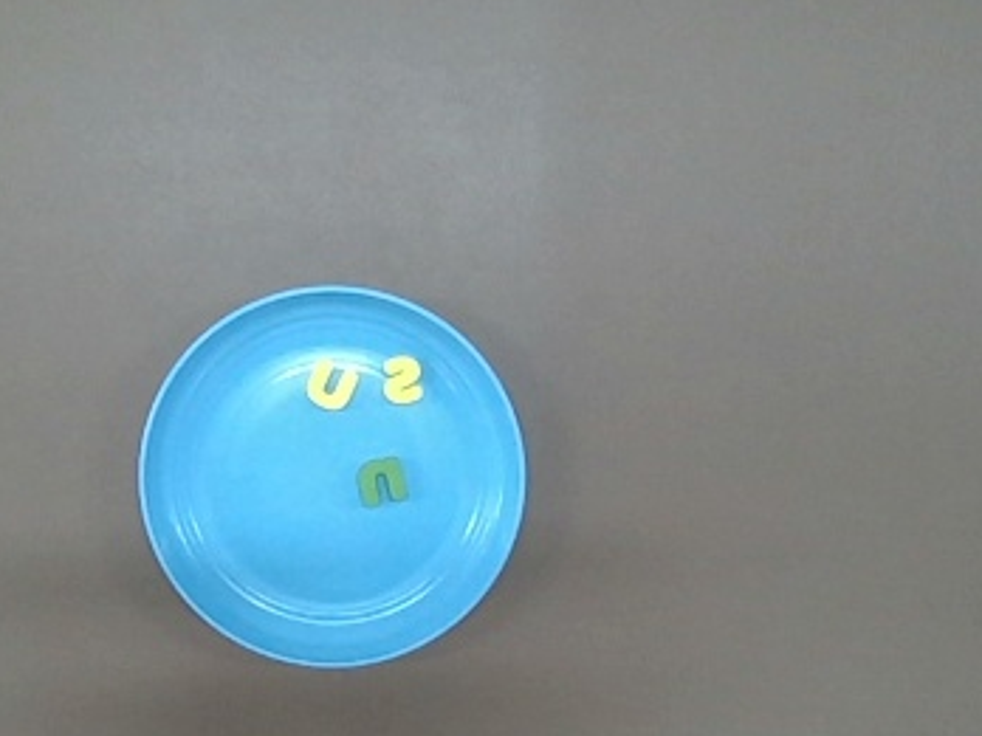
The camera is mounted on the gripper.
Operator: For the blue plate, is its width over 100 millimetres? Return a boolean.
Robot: True
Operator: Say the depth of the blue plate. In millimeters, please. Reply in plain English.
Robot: It's 580 millimetres away.
